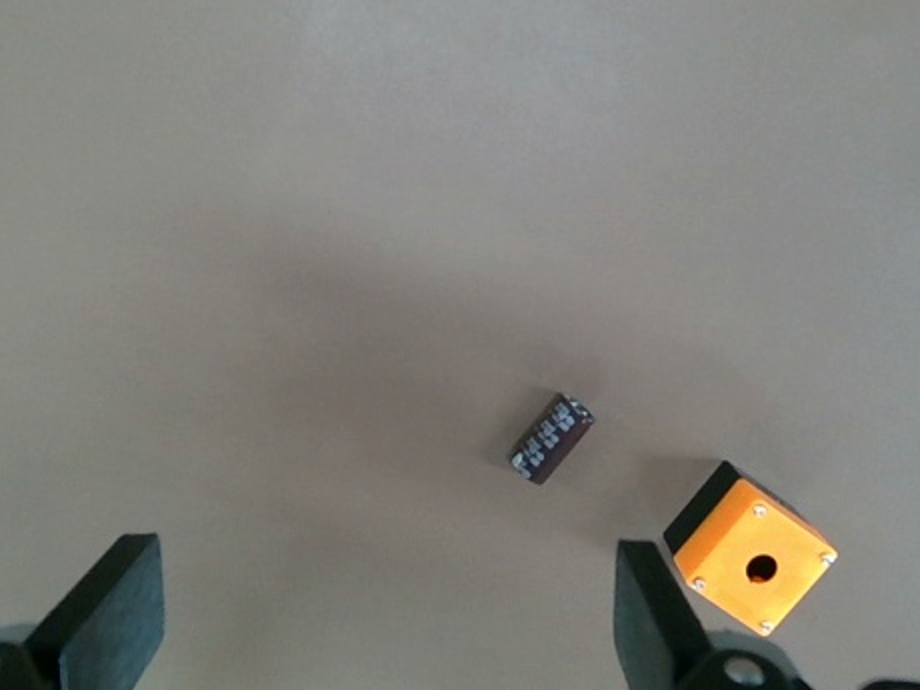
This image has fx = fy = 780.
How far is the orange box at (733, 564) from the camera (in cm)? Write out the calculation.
True span ≈ 8.3 cm
Edges: (706, 598), (783, 504)
Span in pixels = √((783 − 706)² + (598 − 504)²) = 122 px
Distance = focal length × true span ÷ span in pixels = 780 × 8.3 ÷ 122 = 53.1 cm
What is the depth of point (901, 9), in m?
0.505
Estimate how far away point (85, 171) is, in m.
0.530
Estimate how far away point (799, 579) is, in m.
0.521
